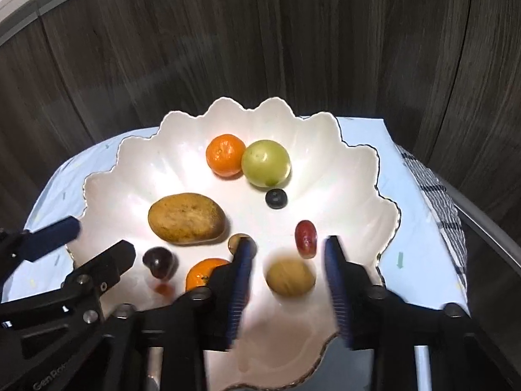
Would a left-to-right scan of this photo reach the red grape located at [306, 239] before the dark plum located at [160, 261]?
Answer:
no
If the green fruit located at [265, 163] were in the middle of the frame, which direction, right or left, would the camera turn to put the dark plum located at [160, 261] there instead?
Answer:
left
If the checked cloth located at [440, 206] were dragged vertically to the bottom of the photo, would the bottom-right quarter contain it?
Answer:
yes
Which way, left or right, should the view swing so the shot moves off the mango located at [186, 218] and onto the red grape located at [306, 239]?
Answer:
right
